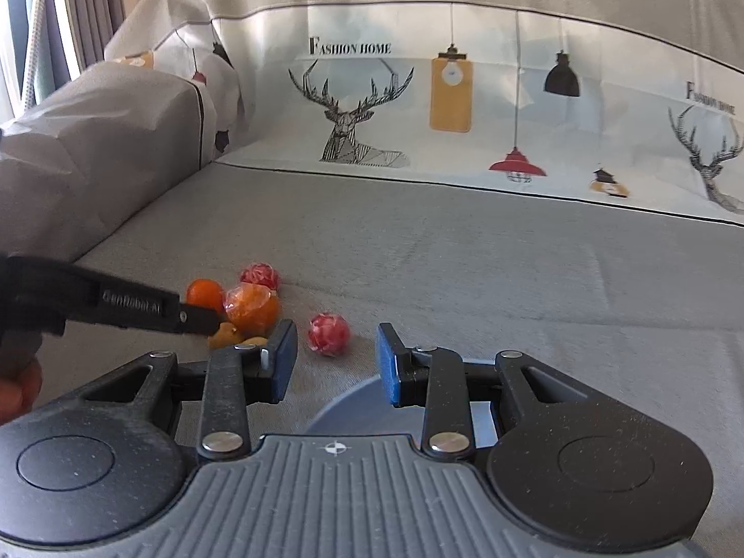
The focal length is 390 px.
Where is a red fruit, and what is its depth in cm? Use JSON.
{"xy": [330, 332], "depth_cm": 26.1}
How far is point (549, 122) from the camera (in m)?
0.474
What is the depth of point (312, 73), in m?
0.561
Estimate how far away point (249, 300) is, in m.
0.277
